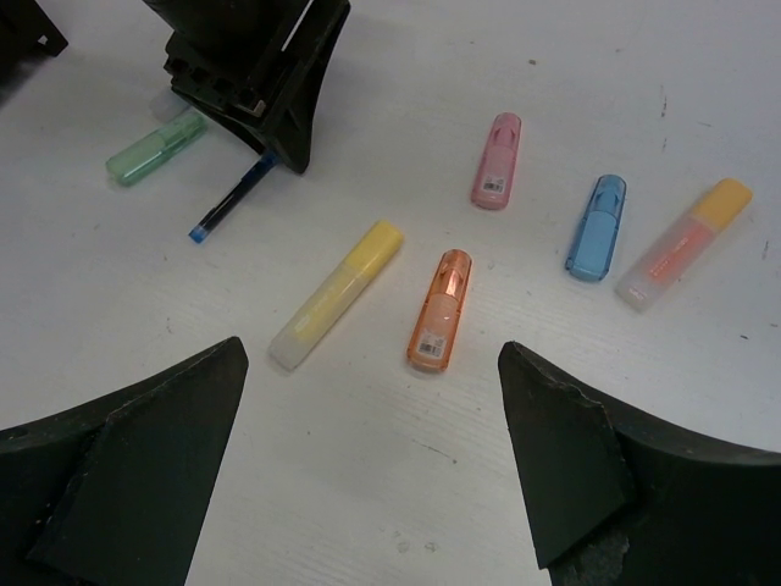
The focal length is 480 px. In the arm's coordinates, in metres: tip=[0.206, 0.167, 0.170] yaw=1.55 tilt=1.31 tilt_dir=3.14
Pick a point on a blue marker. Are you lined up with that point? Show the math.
Blue marker: pixel (592, 249)
Spot straight below the gripper: (400, 433)
Gap right in the image ≈ 0.130 m
Gap up in the image ≈ 0.116 m
Image right, in the arm's axes = (cos(yaw), sin(yaw)) = (cos(1.55), sin(1.55)) = (0.021, 1.000)
Image up, in the arm's axes = (-sin(yaw), cos(yaw)) = (-1.000, 0.021)
Move = gap right * image right + gap up * image up = 0.130 * (0.021, 1.000) + 0.116 * (-1.000, 0.021) = (-0.113, 0.132) m
Target = tip + move = (0.206, 0.167) + (-0.113, 0.132) = (0.093, 0.299) m
Length of the move = sqrt((-0.113)^2 + 0.132^2) = 0.174 m
Lined up (within 0.02 m)? 0.174 >= 0.02, so no
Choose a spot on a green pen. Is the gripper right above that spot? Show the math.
Green pen: pixel (142, 158)
Spot straight below the gripper: (400, 433)
Gap right in the image ≈ -0.202 m
Gap up in the image ≈ 0.208 m
Image right, in the arm's axes = (cos(yaw), sin(yaw)) = (cos(1.55), sin(1.55)) = (0.021, 1.000)
Image up, in the arm's axes = (-sin(yaw), cos(yaw)) = (-1.000, 0.021)
Move = gap right * image right + gap up * image up = -0.202 * (0.021, 1.000) + 0.208 * (-1.000, 0.021) = (-0.212, -0.198) m
Target = tip + move = (0.206, 0.167) + (-0.212, -0.198) = (-0.006, -0.031) m
Length of the move = sqrt((-0.212)^2 + (-0.198)^2) = 0.290 m
Lined up (within 0.02 m)? 0.290 >= 0.02, so no
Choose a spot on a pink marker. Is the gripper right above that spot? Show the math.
Pink marker: pixel (492, 189)
Spot straight below the gripper: (400, 433)
Gap right in the image ≈ 0.067 m
Gap up in the image ≈ 0.165 m
Image right, in the arm's axes = (cos(yaw), sin(yaw)) = (cos(1.55), sin(1.55)) = (0.021, 1.000)
Image up, in the arm's axes = (-sin(yaw), cos(yaw)) = (-1.000, 0.021)
Move = gap right * image right + gap up * image up = 0.067 * (0.021, 1.000) + 0.165 * (-1.000, 0.021) = (-0.164, 0.070) m
Target = tip + move = (0.206, 0.167) + (-0.164, 0.070) = (0.042, 0.237) m
Length of the move = sqrt((-0.164)^2 + 0.070^2) = 0.178 m
Lined up (within 0.02 m)? 0.178 >= 0.02, so no
